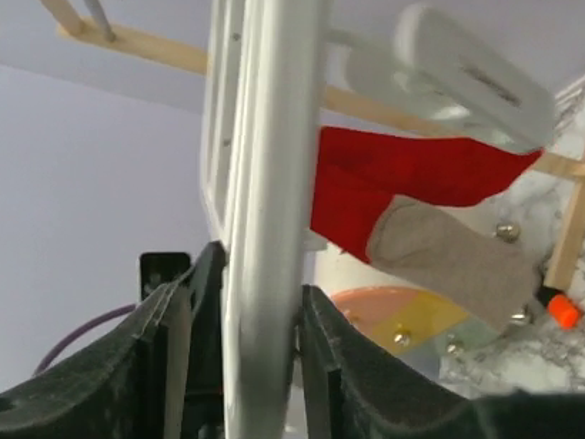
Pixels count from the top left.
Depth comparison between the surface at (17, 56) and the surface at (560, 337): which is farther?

The surface at (17, 56).

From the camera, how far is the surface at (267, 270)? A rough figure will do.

~137 millimetres.

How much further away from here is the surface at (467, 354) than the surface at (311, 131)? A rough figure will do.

~689 millimetres.

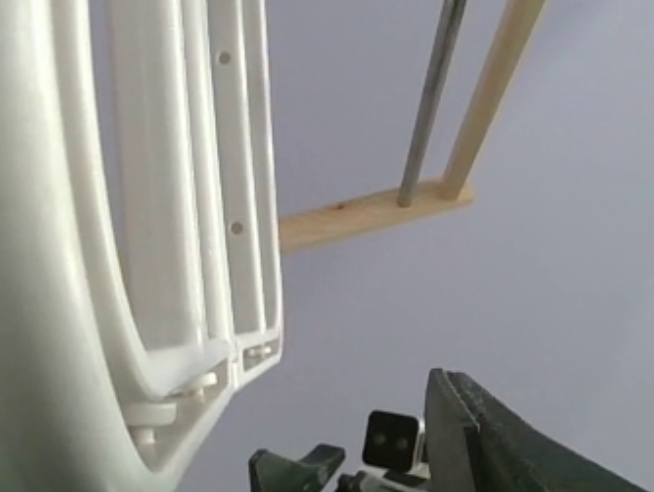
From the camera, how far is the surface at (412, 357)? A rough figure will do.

~846 millimetres.

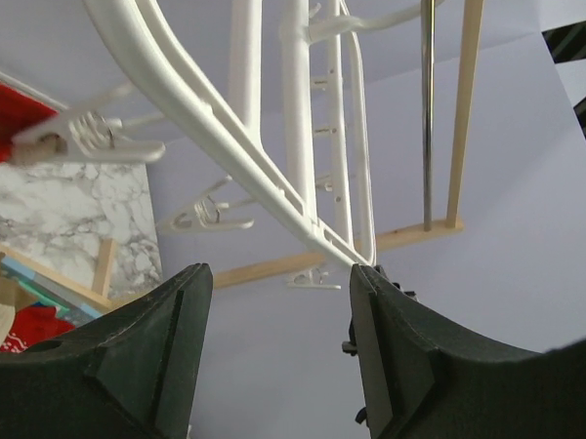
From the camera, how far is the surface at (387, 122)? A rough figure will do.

~848 millimetres.

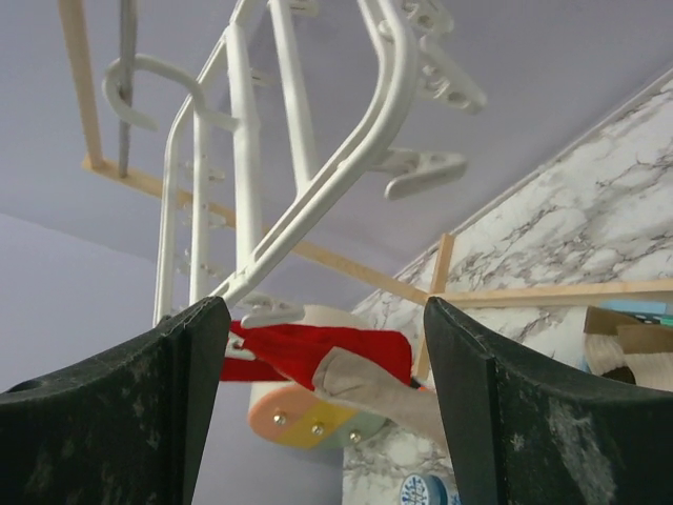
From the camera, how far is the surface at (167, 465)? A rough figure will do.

~98 millimetres.

